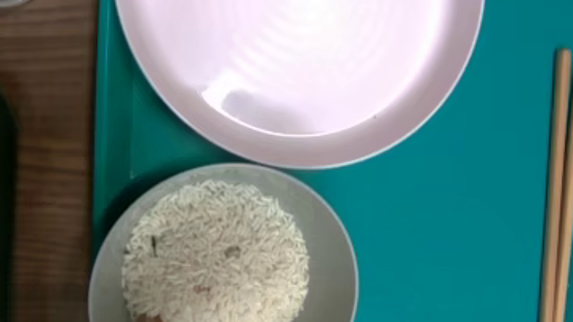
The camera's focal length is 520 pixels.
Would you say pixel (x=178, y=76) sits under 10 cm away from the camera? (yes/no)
no
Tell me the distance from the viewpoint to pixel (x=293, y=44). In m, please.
about 0.267 m
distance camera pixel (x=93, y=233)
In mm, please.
about 242 mm
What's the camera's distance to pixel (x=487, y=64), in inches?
about 11.9 in
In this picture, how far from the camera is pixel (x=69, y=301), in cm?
about 25.7 cm
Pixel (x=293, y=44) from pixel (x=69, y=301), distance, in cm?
about 17.3 cm
